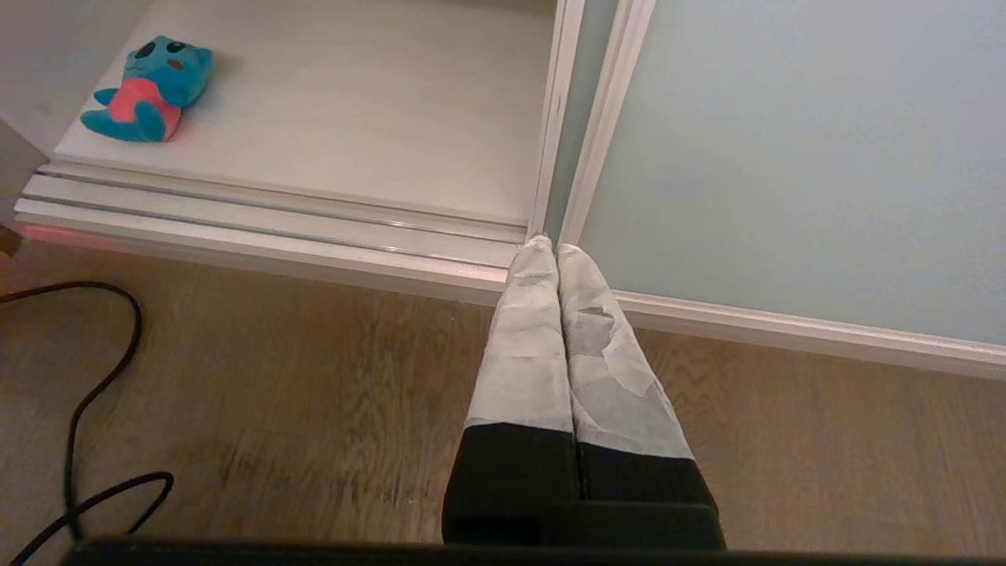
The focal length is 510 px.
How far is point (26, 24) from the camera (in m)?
0.658
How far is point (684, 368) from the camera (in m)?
0.711
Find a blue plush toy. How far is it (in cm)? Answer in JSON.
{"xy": [166, 75], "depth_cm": 68.9}
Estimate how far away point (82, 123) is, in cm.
68.3
